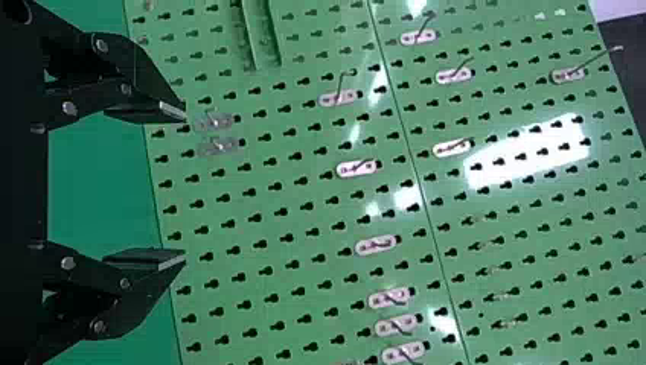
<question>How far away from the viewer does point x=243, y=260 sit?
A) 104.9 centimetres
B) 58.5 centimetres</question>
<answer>B</answer>
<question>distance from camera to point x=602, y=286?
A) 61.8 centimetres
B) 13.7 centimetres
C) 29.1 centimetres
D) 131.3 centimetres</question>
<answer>A</answer>
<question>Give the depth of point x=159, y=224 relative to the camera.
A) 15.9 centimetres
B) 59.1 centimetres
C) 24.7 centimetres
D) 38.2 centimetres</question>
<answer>B</answer>
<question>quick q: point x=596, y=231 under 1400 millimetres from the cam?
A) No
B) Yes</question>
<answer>B</answer>
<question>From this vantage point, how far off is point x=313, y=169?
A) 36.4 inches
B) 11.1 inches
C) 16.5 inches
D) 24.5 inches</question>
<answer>D</answer>
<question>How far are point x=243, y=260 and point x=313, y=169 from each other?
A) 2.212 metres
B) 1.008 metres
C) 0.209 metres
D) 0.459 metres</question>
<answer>C</answer>
